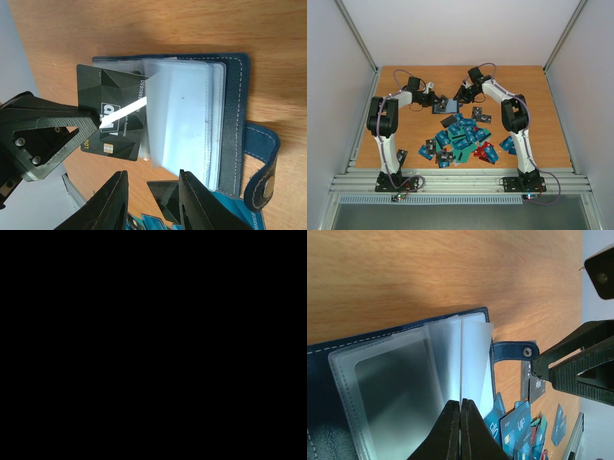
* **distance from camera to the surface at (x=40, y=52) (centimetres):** 36
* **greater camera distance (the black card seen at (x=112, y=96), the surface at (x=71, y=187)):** surface at (x=71, y=187)
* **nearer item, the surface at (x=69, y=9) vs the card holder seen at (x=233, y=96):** card holder seen at (x=233, y=96)
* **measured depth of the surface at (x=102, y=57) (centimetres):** 21
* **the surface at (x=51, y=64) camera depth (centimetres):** 34
